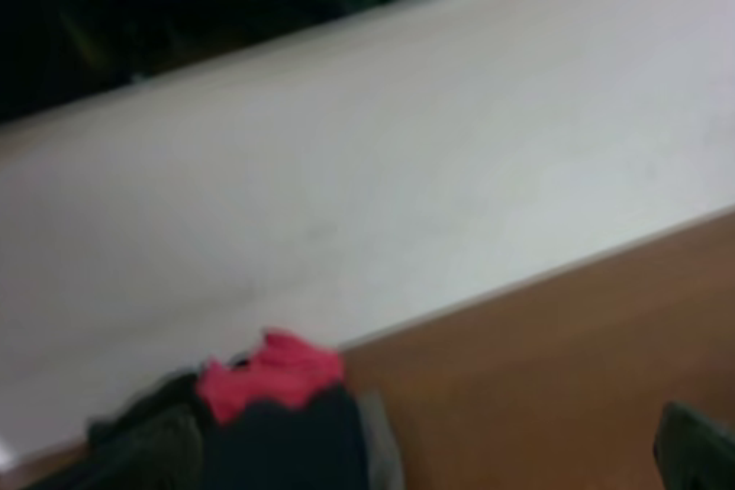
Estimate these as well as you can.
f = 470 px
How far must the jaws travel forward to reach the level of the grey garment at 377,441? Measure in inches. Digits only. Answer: 10.2
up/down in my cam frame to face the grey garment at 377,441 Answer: down
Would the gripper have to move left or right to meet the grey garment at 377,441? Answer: left
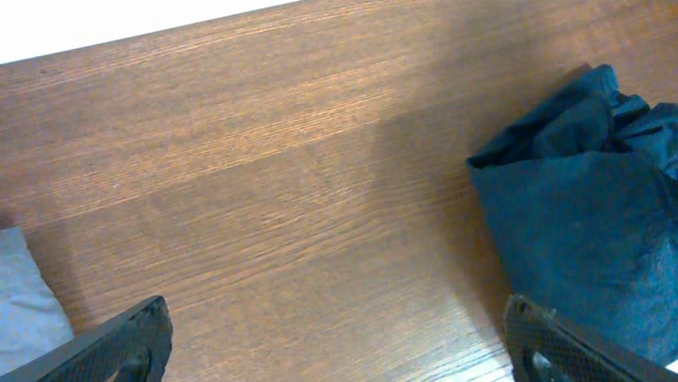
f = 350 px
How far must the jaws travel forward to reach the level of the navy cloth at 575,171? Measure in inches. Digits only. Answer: 7.5
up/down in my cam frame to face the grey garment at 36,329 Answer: down
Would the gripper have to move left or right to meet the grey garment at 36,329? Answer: left
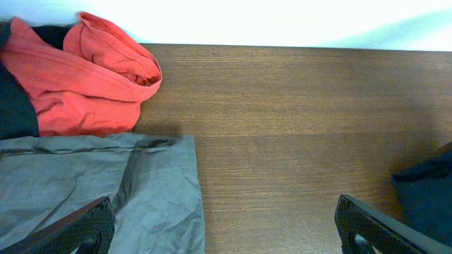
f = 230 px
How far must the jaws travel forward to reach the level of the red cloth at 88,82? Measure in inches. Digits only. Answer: 8.6
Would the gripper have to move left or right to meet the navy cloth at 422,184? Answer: right
